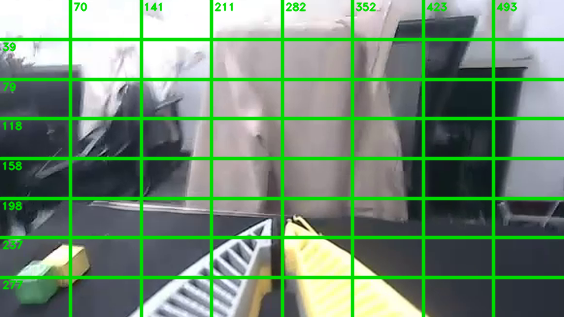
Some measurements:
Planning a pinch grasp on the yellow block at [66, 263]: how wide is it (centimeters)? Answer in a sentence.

The real-world width of the yellow block at [66, 263] is close to 3.9 centimetres.

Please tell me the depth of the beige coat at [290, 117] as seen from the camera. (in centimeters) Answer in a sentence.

In camera coordinates, the beige coat at [290, 117] has a depth of 73.4 centimetres.

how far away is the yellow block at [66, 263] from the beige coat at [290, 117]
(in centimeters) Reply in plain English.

Straight-line distance, the beige coat at [290, 117] to the yellow block at [66, 263]: 38.8 centimetres.

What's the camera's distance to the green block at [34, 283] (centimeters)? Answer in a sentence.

Seen from the camera, the green block at [34, 283] lies at a depth of 46.3 centimetres.

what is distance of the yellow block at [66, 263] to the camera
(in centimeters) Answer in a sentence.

The scene depth at the yellow block at [66, 263] is 49.1 centimetres.

